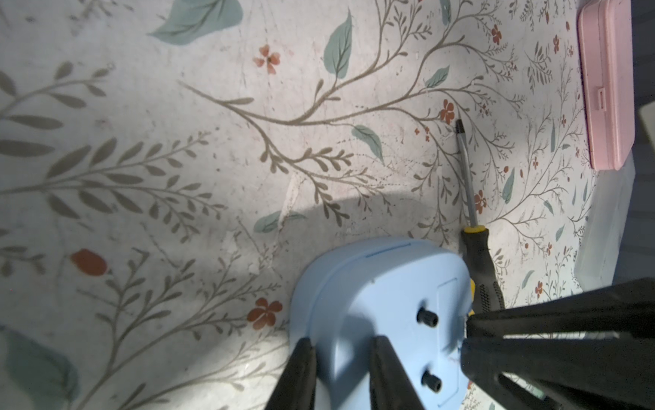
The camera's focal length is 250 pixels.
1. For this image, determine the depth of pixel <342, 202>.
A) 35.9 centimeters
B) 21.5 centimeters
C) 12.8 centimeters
C)
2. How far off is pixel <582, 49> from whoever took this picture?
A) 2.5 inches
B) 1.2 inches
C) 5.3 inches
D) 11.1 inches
D)
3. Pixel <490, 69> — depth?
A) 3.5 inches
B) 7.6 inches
B)
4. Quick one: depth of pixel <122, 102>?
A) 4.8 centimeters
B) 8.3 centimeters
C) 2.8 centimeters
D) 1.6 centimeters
B)
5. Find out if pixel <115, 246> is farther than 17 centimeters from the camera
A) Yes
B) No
B)
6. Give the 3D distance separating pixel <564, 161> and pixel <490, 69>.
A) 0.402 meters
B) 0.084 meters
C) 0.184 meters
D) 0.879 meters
C)
